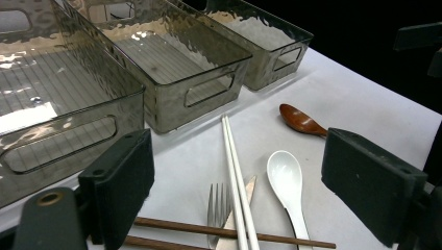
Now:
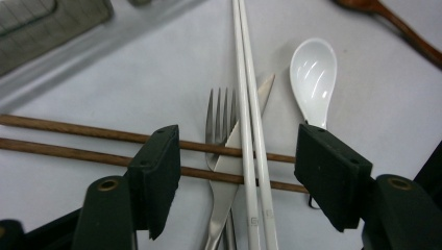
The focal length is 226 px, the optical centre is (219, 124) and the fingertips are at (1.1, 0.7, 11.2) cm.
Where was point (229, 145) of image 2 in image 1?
[227, 228]
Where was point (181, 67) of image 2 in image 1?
[188, 172]
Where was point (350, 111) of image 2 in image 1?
[320, 202]
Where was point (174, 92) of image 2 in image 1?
[183, 190]
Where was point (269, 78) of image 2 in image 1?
[253, 178]
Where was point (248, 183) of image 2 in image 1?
out of view
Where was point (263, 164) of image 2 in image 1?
[255, 243]
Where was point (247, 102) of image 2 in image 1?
[238, 195]
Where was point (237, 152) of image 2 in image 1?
[233, 233]
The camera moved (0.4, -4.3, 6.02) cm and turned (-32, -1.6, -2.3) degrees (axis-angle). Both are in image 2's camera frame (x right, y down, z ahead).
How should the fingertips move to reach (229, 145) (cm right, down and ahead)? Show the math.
Match in image 1: (227, 228)
Lens distortion: small
Corrected for the turn = (227, 228) rotated by (32, 1.6, 2.3) degrees = (231, 95)
Parallax in y = 95 - 145 = -50 px
Pixels from centre = 95 - 124 = -29 px
Depth = (focal length * move down - pixels from centre * move ahead) / parallax = (226 * (-4.3) - (-29) * 6.02) / (-50) = (-971.8 - (-174.58)) / (-50) = -797.22 / (-50) = 15.9 cm
Right of the camera = (x - centre x) * depth / focal length = (229 - 219) * 15.9 / 226 = 0.7 cm
Down from the camera = (y - centre y) * depth / focal length = (145 - 124) * 15.9 / 226 = 1.5 cm
From the fingertips = (right, down, depth) - fingertips = (0.7, 1.5, 15.9) - (1.1, 0.7, 11.2) = (-0.4, 0.8, 4.7) cm
Between the fingers? no
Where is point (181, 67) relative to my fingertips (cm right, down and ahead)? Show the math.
Match in image 1: (188, 172)
Lens distortion: small
Corrected for the turn = (188, 172) rotated by (32, 1.6, 2.3) degrees = (194, 41)
Parallax in y = 41 - 67 = -26 px
Pixels from centre = 41 - 124 = -83 px
Depth = (focal length * move down - pixels from centre * move ahead) / parallax = (226 * (-4.3) - (-83) * 6.02) / (-26) = (-971.8 - (-499.66)) / (-26) = -472.14 / (-26) = 18.2 cm
Right of the camera = (x - centre x) * depth / focal length = (181 - 219) * 18.2 / 226 = -3.1 cm
Down from the camera = (y - centre y) * depth / focal length = (67 - 124) * 18.2 / 226 = -4.6 cm
From the fingertips = (right, down, depth) - fingertips = (-3.1, -4.6, 18.2) - (1.1, 0.7, 11.2) = (-4.2, -5.3, 7.0) cm
Between the fingers? no
